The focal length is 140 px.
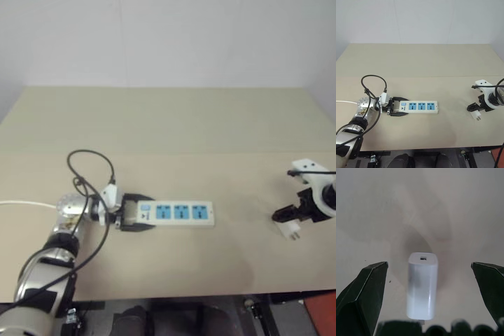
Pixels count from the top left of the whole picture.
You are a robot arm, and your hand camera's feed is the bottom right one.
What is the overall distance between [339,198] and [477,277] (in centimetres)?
13.9

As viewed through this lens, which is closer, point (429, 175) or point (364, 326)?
point (364, 326)

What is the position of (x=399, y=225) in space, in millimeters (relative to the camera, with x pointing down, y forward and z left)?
(-26, 134, 20)

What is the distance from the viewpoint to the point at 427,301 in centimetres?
10.5

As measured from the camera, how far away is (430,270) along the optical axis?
0.101m

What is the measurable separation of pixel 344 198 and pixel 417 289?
0.359 ft

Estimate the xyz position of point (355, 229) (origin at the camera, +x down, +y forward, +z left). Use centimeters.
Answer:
(-2.2, 13.6, 6.4)

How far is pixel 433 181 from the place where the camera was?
0.125m

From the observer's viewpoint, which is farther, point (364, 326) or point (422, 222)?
point (422, 222)

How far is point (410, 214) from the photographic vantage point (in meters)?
0.132

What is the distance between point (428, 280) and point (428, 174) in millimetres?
93

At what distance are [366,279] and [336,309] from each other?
1.8cm

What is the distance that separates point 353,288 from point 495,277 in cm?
7.4

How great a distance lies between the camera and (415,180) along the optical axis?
12.5 cm

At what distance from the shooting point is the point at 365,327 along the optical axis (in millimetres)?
64

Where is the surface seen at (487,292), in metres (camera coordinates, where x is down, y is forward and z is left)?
(0.025, 0.085, -0.041)

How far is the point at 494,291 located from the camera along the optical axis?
0.255 feet

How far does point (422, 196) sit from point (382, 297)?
9.4cm

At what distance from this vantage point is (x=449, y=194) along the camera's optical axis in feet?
0.416

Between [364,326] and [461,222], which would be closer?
[364,326]

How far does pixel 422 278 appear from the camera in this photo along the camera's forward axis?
0.334 feet
